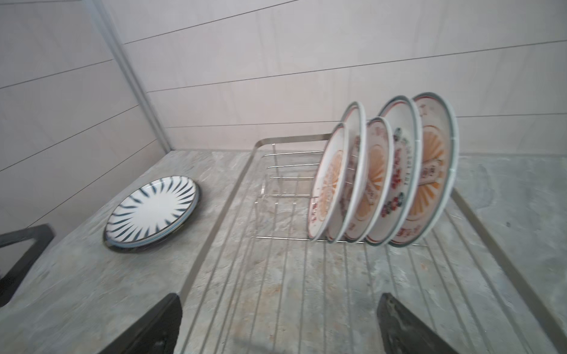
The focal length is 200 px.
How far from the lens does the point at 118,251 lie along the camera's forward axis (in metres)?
0.377

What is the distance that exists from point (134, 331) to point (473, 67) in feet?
2.055

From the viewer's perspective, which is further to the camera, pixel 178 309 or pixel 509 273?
pixel 509 273

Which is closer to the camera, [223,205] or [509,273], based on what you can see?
[509,273]

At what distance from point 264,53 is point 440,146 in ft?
1.493

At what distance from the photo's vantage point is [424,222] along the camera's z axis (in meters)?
0.230

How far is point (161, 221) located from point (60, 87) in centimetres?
45.5

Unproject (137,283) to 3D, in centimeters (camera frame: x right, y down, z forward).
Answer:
(-26.6, 18.2, 34.6)

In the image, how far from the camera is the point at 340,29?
1.528 feet

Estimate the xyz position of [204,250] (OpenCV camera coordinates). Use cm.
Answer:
(-15.1, 13.1, 37.2)

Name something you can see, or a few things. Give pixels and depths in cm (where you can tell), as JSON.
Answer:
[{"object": "silver wire dish rack", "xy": [222, 214]}, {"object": "black radial-striped plate", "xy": [152, 210], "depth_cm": 46.1}]

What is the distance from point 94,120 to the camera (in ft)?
1.917

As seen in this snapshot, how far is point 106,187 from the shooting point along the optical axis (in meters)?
0.614

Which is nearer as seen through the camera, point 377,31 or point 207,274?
point 207,274

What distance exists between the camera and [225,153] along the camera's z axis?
683 millimetres

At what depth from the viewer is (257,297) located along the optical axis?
302 mm

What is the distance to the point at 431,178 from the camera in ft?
0.789

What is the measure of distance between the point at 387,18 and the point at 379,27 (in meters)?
0.017
